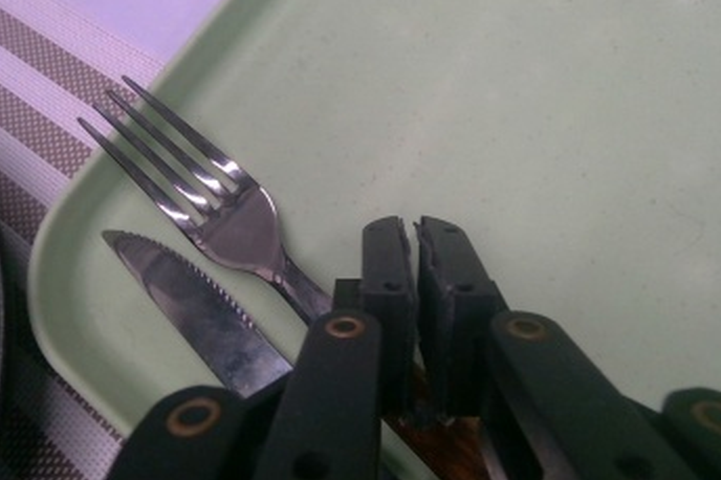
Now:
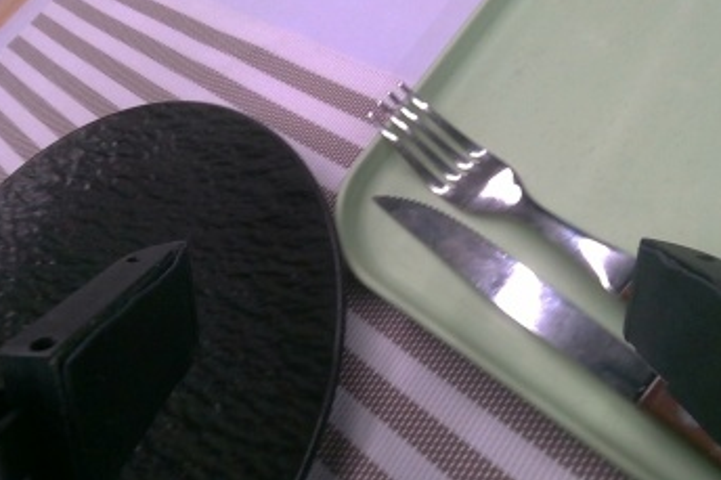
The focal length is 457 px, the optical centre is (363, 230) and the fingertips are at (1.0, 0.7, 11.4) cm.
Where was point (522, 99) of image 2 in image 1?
[301, 103]
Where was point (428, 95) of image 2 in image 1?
[184, 86]
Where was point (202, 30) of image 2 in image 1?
out of view
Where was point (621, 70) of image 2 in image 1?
[421, 71]
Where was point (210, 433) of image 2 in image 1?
out of view
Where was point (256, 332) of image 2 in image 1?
out of view
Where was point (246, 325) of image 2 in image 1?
out of view
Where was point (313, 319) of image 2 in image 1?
out of view
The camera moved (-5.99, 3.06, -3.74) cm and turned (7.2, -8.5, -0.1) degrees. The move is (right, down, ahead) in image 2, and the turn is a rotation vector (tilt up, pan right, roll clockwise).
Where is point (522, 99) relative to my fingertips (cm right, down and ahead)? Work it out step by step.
In image 1: (301, 103)
Lens distortion: small
Without the rotation = (301, 103) rotated by (-7.2, 8.5, 0.1) degrees = (370, 164)
Shift in x = 370 - 522 = -152 px
Pixels from centre = 370 - 363 = 7 px
Depth = (focal length * move right - pixels from centre * move ahead) / shift = (457 * (-5.99) - 7 * (-3.74)) / (-152) = (-2737.43 - (-26.18)) / (-152) = -2711.25 / (-152) = 17.8 cm
Right of the camera = (x - centre x) * depth / focal length = (522 - 363) * 17.8 / 457 = 6.2 cm
Down from the camera = (y - centre y) * depth / focal length = (99 - 230) * 17.8 / 457 = -5.1 cm
From the fingertips = (right, down, depth) - fingertips = (6.2, -5.1, 17.8) - (1.0, 0.7, 11.4) = (5.2, -5.8, 6.4) cm
Between the fingers? no
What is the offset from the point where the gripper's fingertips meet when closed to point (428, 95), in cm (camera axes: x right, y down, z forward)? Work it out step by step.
In image 1: (184, 86)
Lens distortion: small
Without the rotation = (184, 86) rotated by (-7.2, 8.5, 0.1) degrees = (263, 152)
Shift in x = 263 - 428 = -165 px
Pixels from centre = 263 - 363 = -100 px
Depth = (focal length * move right - pixels from centre * move ahead) / shift = (457 * (-5.99) - (-100) * (-3.74)) / (-165) = (-2737.43 - 374) / (-165) = -3111.43 / (-165) = 18.9 cm
Right of the camera = (x - centre x) * depth / focal length = (428 - 363) * 18.9 / 457 = 2.7 cm
Down from the camera = (y - centre y) * depth / focal length = (95 - 230) * 18.9 / 457 = -5.6 cm
From the fingertips = (right, down, depth) - fingertips = (2.7, -5.6, 18.9) - (1.0, 0.7, 11.4) = (1.7, -6.3, 7.5) cm
Between the fingers? no
